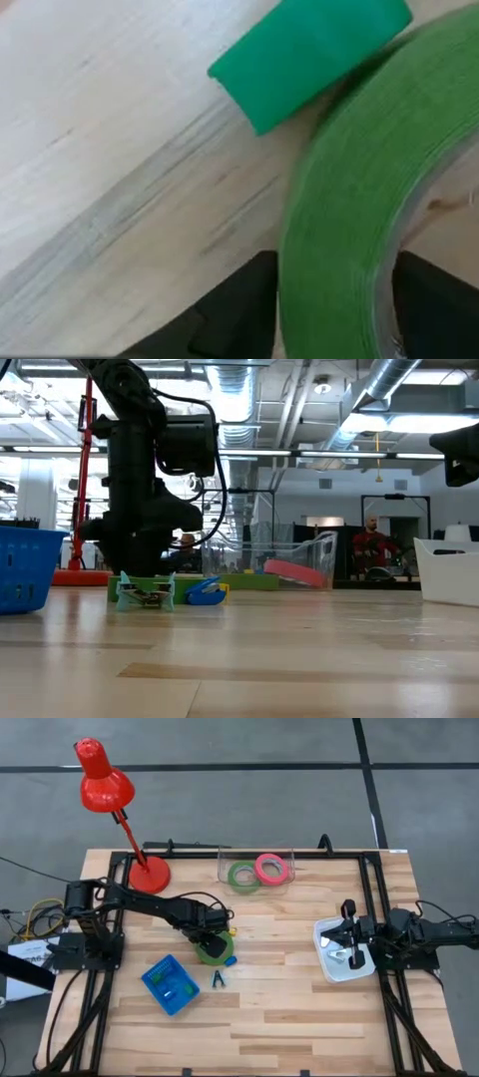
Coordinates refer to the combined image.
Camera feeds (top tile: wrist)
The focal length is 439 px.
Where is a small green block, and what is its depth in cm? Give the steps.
Position in the image: (312, 38)
Edges: (280, 1), (342, 76)
Apparent span = √((342 - 280)² + (76 - 1)²) = 97 px
Physical span ≈ 1.7 cm
Depth = focal length · physical span / apparent span = 439 · 1.7 / 97 = 7.7 cm
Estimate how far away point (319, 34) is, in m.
0.077
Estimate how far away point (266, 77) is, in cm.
8.1
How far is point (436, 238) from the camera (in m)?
0.108
